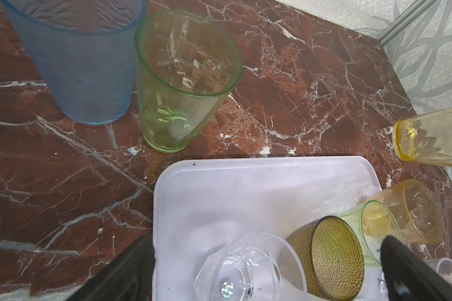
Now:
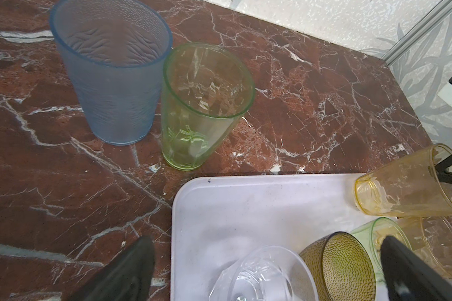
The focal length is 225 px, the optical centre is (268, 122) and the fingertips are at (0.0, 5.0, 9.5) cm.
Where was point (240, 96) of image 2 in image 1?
[226, 72]
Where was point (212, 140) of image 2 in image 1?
[196, 121]
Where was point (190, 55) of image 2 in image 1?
[169, 25]
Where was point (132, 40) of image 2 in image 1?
[102, 6]
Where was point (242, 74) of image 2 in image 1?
[228, 49]
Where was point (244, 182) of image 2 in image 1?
[231, 165]
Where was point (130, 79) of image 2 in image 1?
[95, 49]
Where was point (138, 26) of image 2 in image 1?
out of view
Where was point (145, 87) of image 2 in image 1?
[115, 60]
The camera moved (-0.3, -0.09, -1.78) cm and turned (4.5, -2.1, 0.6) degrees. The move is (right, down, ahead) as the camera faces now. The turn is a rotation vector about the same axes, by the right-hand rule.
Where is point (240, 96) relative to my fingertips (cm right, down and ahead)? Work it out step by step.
In image 1: (226, 72)
Lens distortion: small
Without the rotation = (226, 72) rotated by (-4.5, 2.1, -0.6) degrees = (235, 91)
Disparity in x = 235 − 240 = -5 px, too small to triangulate
Depth ≈ 23.5 cm
Right of the camera ≈ -3.0 cm
Down from the camera ≈ -2.5 cm
From the fingertips = (right, down, depth) − fingertips = (-3.0, -2.5, 23.5) − (0.0, 5.0, 9.5) = (-3.0, -7.5, 14.0) cm
Between the fingers? no
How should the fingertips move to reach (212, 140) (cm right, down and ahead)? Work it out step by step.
In image 1: (196, 121)
Lens distortion: small
Without the rotation = (196, 121) rotated by (-4.5, 2.1, -0.6) degrees = (205, 139)
Disparity in x = 205 − 212 = -7 px, too small to triangulate
Depth ≈ 22.7 cm
Right of the camera = (x − centre x) × depth / focal length = (212 − 268) × 22.7 / 225 = -5.6 cm
Down from the camera = (y − centre y) × depth / focal length = (140 − 122) × 22.7 / 225 = 1.8 cm
From the fingertips = (right, down, depth) − fingertips = (-5.6, 1.8, 22.7) − (0.0, 5.0, 9.5) = (-5.6, -3.2, 13.2) cm
Between the fingers? no
